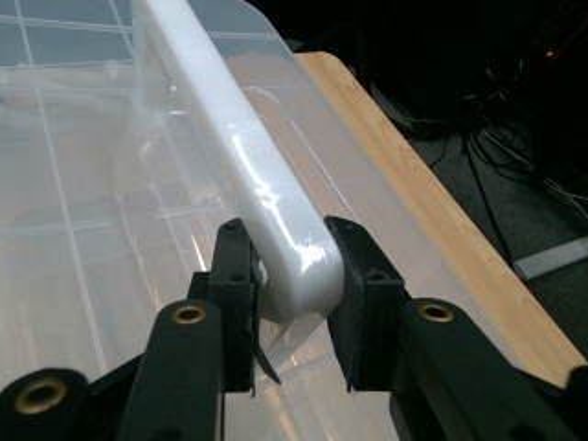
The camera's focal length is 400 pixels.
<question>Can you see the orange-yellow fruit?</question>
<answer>nope</answer>
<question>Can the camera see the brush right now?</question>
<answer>nope</answer>
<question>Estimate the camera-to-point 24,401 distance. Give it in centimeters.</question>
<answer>5.0</answer>
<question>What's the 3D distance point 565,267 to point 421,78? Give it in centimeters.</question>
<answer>83.9</answer>
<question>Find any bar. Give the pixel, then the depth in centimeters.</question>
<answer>236,138, 10.1 centimetres</answer>
